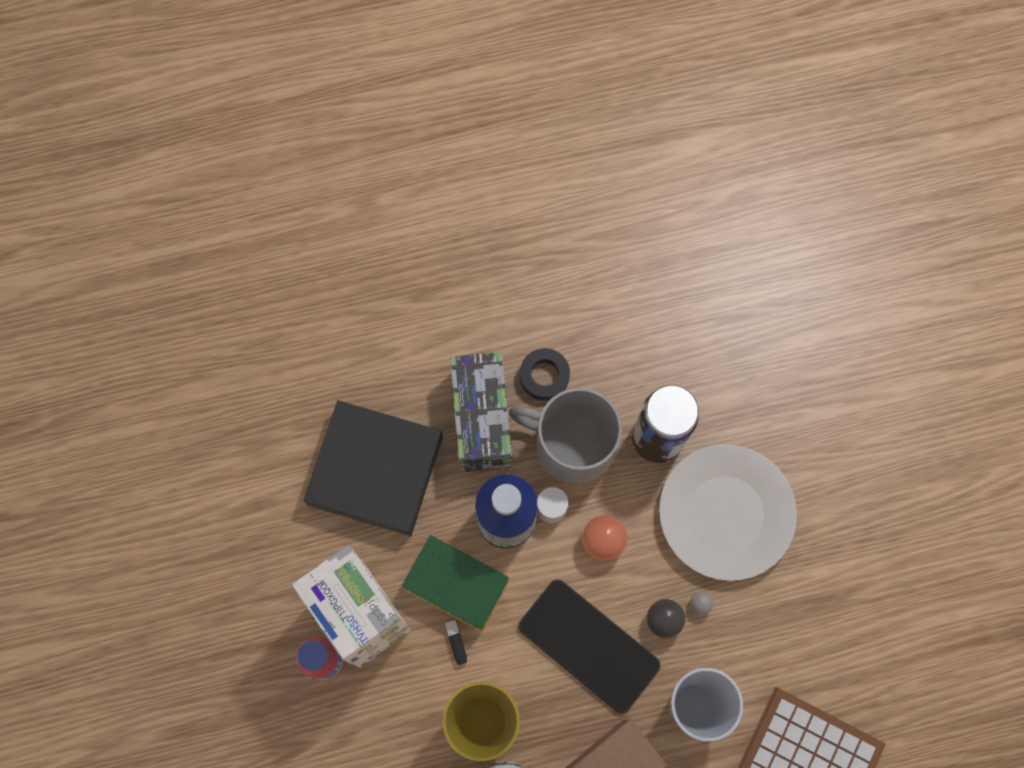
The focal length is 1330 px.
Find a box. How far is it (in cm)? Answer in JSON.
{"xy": [481, 412], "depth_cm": 147.2}
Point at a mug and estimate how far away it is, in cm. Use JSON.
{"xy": [574, 434], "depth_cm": 153.3}
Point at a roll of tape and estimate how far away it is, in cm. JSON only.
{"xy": [548, 359], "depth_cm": 154.0}
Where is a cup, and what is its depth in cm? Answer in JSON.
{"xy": [707, 704], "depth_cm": 145.9}
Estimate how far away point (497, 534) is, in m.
1.409
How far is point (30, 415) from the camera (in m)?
1.539
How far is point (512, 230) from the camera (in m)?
1.600
